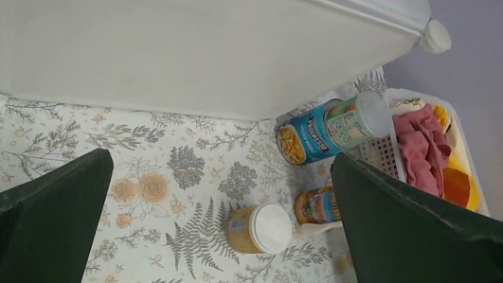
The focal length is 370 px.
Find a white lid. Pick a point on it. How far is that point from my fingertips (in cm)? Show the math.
Where the fingertips would meet: pixel (217, 161), depth ~ 14.9 cm
White lid: pixel (269, 221), depth ~ 48.4 cm
Ahead = object depth - fingertip depth = 48.4 - 14.9 = 33.5 cm
Right of the fingertips ~ 6.0 cm
Down from the fingertips ~ 12.1 cm
Distance = sqrt(ahead**2 + right**2 + down**2) = sqrt(33.5**2 + 6.0**2 + 12.1**2) = 36.1 cm
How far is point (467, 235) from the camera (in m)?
0.071
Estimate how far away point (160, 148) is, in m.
0.519
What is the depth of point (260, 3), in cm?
30.2
